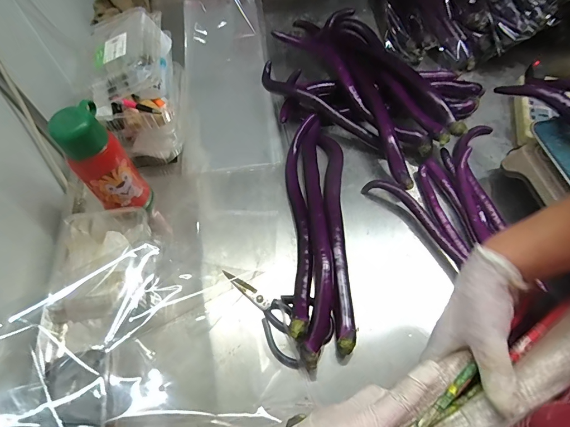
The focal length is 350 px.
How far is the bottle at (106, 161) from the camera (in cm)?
55.6
